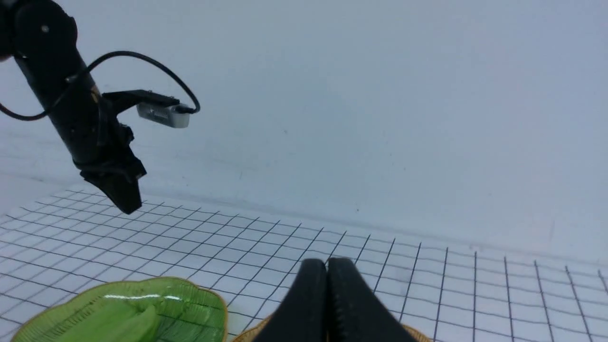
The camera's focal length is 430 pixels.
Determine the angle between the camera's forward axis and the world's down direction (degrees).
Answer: 71
